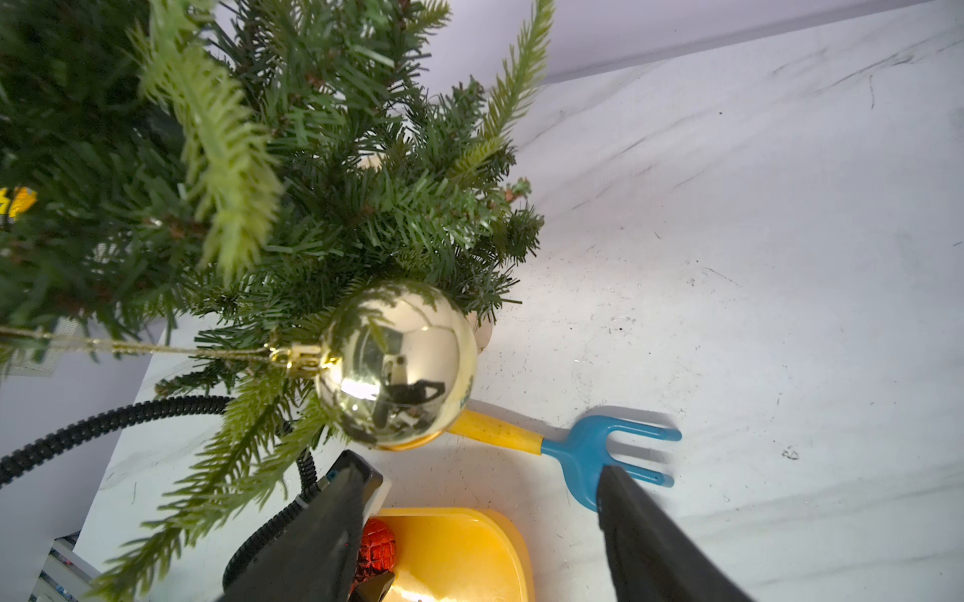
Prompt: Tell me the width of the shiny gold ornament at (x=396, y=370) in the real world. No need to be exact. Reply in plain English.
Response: The shiny gold ornament at (x=396, y=370): about 5 cm.

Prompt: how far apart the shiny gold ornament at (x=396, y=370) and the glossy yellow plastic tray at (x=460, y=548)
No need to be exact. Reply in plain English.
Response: I'd say 30 cm.

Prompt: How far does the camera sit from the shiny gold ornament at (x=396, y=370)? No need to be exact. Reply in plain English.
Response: Somewhere near 11 cm.

